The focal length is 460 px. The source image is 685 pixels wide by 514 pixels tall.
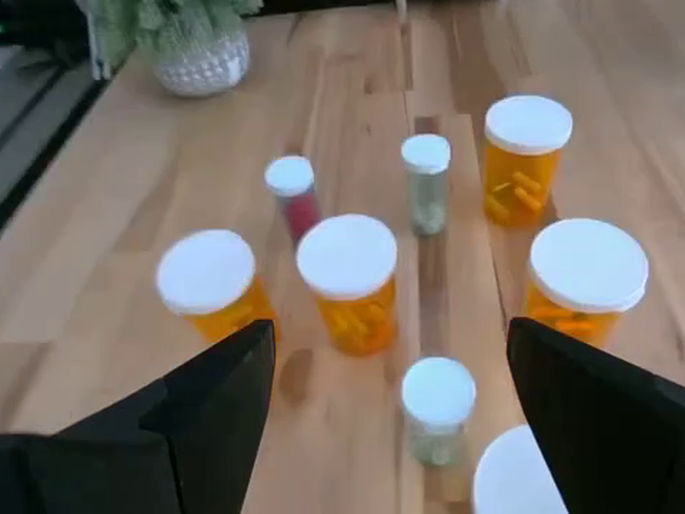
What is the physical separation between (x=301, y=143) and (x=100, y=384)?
22.2 cm

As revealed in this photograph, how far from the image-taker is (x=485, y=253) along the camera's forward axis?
277 millimetres

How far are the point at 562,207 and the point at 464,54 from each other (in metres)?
0.204

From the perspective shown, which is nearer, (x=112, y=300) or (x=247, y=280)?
(x=247, y=280)

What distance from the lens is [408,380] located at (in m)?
0.169

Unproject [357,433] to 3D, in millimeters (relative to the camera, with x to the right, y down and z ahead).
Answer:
(7, 85, 222)

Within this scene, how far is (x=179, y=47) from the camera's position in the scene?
370mm

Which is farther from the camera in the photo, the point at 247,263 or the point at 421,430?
the point at 247,263

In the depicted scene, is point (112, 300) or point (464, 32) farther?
point (464, 32)

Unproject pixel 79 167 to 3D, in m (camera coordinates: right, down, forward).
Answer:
(-0.221, -0.075, 0.395)

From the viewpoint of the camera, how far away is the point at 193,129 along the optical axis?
408 mm

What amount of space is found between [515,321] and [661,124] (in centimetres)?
31.1

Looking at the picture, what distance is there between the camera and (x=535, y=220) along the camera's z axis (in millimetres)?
285

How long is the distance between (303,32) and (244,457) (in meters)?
0.496

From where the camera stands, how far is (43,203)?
37.0 cm

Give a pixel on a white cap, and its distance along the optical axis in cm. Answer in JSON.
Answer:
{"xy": [523, 479], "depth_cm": 16.5}

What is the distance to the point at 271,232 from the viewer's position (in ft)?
1.033

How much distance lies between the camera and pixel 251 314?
0.226 meters
